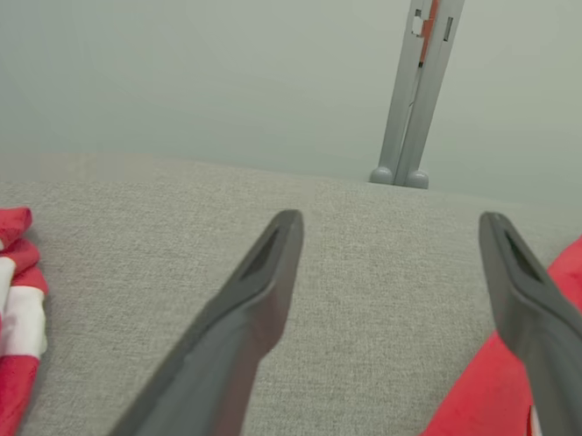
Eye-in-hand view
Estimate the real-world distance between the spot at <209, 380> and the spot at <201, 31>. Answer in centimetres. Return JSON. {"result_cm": 65}
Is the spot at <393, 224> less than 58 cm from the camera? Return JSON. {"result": true}
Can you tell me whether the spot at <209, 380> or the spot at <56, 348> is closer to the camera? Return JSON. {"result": "spot at <209, 380>"}
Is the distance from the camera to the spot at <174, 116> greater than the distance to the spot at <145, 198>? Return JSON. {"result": true}
